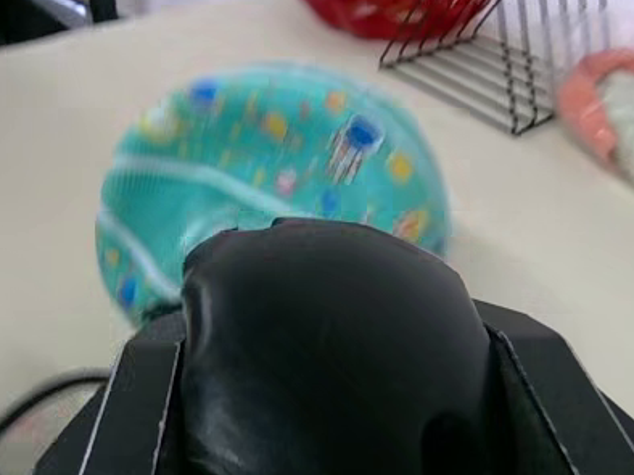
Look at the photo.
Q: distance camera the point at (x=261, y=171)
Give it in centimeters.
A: 29.5 cm
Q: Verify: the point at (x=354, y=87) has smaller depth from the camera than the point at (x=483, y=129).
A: Yep
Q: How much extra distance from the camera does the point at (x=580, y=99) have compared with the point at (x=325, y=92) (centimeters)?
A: 29.7 cm
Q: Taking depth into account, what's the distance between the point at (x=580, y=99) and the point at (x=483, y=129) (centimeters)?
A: 8.4 cm
